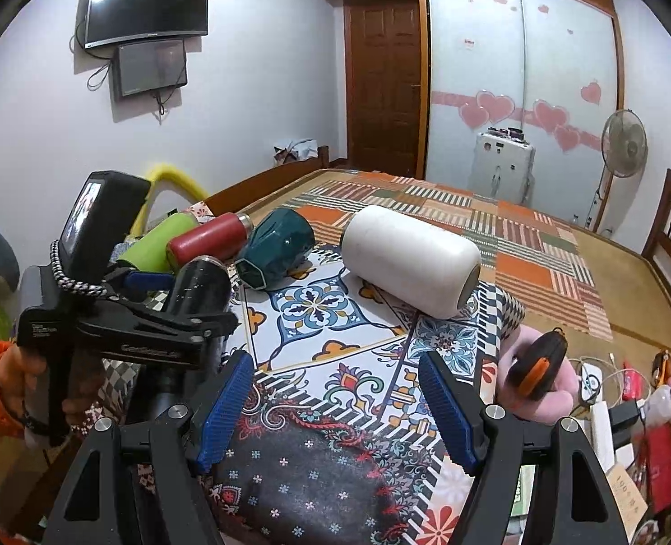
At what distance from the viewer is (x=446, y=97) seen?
1.608m

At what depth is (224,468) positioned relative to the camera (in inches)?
5.66

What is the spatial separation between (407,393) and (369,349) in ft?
0.182

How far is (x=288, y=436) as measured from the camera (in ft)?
0.563

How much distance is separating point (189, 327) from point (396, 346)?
0.571 ft

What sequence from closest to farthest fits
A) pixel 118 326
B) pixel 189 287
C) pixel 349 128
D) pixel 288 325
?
1. pixel 118 326
2. pixel 189 287
3. pixel 288 325
4. pixel 349 128

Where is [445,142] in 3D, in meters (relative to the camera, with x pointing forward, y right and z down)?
(1.810, 0.813, -0.976)

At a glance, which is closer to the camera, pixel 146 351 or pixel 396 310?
pixel 146 351

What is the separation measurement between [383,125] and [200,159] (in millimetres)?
1833

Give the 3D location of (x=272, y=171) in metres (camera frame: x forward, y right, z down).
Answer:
(1.111, -0.266, -0.429)

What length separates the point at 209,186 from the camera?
151.6 cm

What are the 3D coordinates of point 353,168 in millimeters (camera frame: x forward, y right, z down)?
(2851, 193, -1122)

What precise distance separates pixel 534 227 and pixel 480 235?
13.14 inches

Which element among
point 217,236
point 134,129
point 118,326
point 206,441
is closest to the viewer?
point 206,441

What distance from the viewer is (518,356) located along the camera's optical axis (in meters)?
0.377

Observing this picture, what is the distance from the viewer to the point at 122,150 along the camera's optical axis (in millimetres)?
938

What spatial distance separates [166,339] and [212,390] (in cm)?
6.9

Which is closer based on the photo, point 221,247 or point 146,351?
point 146,351

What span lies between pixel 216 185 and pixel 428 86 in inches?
63.65

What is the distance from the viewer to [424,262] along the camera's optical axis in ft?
0.771

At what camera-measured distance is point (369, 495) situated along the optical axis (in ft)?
0.439

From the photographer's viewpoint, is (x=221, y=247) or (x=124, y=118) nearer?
(x=221, y=247)

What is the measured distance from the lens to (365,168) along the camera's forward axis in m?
2.822
